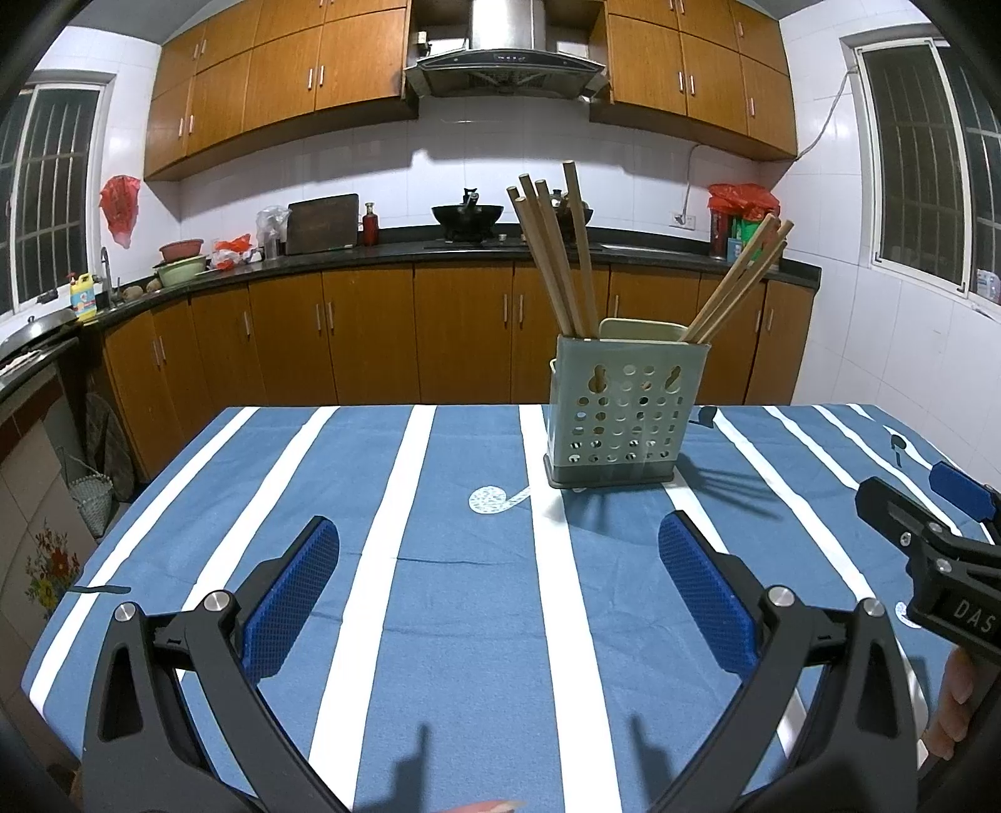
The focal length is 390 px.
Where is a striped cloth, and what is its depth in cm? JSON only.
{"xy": [523, 650], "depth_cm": 20.1}
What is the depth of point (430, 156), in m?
1.65
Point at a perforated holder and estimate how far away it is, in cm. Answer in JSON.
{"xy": [624, 388], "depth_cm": 30.7}
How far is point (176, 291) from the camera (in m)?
1.25
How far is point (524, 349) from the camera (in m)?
1.54
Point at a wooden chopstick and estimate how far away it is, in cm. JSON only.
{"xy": [530, 218], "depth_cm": 22.0}
